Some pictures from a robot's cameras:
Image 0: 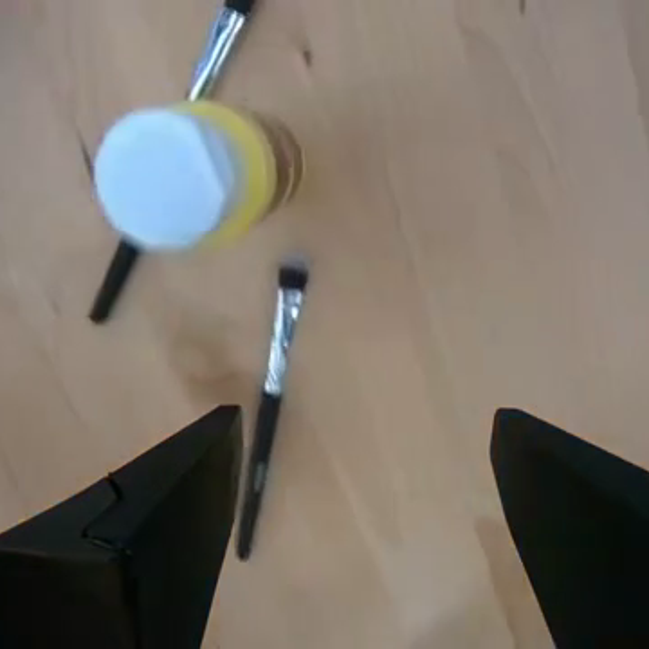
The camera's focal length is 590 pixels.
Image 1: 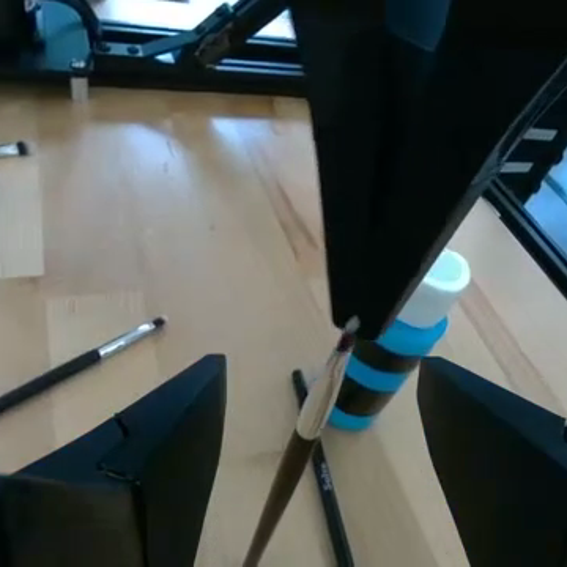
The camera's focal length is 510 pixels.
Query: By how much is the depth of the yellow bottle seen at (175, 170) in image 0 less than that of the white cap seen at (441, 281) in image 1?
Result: 6.5 cm
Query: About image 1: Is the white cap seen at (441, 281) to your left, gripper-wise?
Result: no
